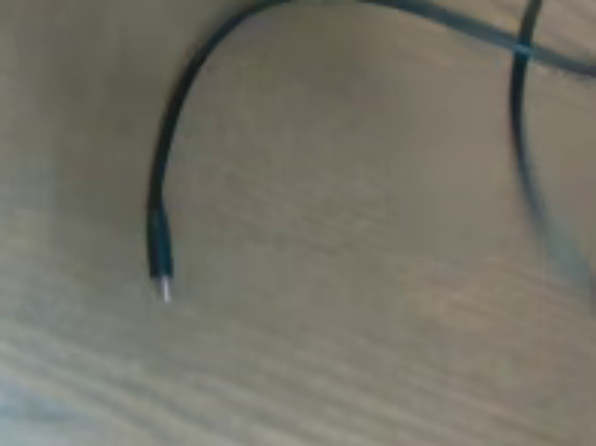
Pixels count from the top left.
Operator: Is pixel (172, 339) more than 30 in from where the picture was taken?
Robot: nope
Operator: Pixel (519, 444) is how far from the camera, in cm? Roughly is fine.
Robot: 38 cm
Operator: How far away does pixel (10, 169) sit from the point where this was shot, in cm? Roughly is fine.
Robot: 34 cm
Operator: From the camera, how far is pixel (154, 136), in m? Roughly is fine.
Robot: 0.35 m
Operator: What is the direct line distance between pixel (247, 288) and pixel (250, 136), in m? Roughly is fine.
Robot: 0.06 m
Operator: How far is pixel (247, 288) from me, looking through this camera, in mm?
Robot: 358 mm
